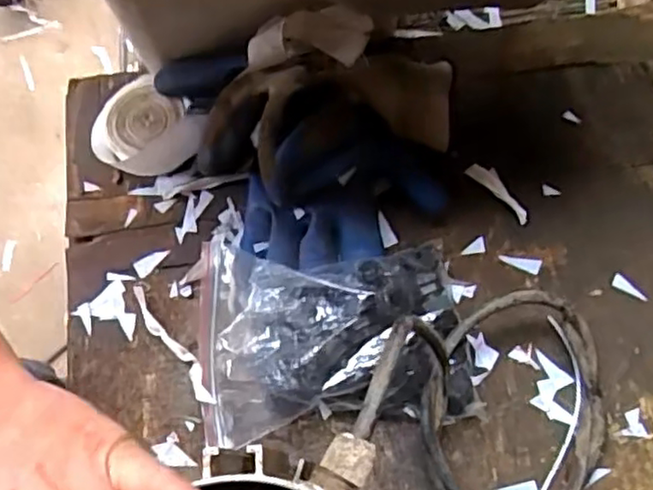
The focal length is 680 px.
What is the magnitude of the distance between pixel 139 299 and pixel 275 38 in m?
0.184

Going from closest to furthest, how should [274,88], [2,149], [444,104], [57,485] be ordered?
[57,485]
[274,88]
[444,104]
[2,149]

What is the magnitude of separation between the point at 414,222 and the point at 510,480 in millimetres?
169

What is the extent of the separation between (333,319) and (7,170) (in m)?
1.231

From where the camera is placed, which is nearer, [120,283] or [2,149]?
[120,283]

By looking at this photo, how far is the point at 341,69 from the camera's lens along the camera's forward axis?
0.413 metres

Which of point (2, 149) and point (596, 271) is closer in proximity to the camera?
point (596, 271)

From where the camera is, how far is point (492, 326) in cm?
42.7

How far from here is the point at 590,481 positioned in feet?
1.316

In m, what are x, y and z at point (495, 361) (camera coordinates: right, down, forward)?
(0.105, 0.072, 0.423)

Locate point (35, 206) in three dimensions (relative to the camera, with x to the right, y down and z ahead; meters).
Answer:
(-0.594, -0.080, 1.393)

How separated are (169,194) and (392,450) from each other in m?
0.220

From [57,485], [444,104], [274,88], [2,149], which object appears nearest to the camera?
[57,485]

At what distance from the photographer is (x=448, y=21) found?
0.489m

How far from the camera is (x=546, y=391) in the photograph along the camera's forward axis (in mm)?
416

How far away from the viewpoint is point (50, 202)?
1389 mm

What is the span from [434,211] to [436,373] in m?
0.108

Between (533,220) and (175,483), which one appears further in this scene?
(533,220)

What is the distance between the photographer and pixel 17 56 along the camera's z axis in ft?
4.992

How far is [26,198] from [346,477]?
1.313 metres

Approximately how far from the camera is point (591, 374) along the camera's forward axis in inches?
15.82

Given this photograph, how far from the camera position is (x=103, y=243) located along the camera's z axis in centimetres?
45.0

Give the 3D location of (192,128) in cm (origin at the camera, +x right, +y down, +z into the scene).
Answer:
(-8.7, -7.5, 44.4)
